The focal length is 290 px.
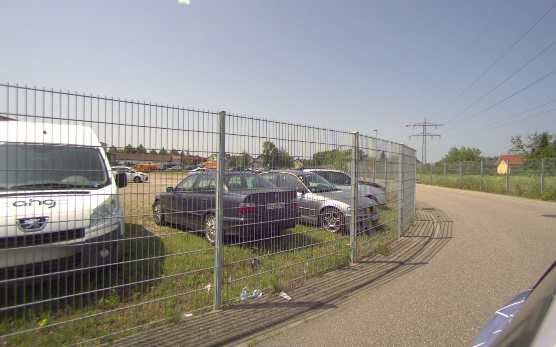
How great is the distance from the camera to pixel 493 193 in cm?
1718

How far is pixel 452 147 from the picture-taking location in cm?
7372

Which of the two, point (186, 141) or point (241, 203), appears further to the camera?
point (241, 203)

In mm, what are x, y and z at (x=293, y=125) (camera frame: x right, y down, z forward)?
(249, -569, 3758)

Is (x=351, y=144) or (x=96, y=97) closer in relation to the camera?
(x=96, y=97)

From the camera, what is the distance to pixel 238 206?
494 centimetres

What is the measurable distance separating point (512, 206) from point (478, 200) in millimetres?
2415

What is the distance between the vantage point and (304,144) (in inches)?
153

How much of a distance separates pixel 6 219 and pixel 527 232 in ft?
32.4

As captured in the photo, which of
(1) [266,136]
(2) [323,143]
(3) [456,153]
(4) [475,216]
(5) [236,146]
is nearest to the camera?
(5) [236,146]

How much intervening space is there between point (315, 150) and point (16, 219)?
3.48m

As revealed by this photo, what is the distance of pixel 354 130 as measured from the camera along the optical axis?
15.1ft

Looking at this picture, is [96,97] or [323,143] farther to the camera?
[323,143]

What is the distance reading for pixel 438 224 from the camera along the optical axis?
815cm

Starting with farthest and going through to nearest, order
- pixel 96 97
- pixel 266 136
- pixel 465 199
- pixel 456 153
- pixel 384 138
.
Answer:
pixel 456 153 > pixel 465 199 > pixel 384 138 > pixel 266 136 > pixel 96 97

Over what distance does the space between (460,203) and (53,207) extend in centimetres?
1459

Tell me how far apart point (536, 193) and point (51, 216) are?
20.8 m

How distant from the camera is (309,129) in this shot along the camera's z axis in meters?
3.95

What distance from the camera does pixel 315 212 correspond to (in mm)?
7049

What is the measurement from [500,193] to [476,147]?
6514cm

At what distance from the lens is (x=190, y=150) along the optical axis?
9.69ft

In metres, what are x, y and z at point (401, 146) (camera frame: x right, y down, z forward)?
(2.92, -0.52, 6.60)

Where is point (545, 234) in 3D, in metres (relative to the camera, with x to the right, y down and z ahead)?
(6.45, 1.48, 6.84)
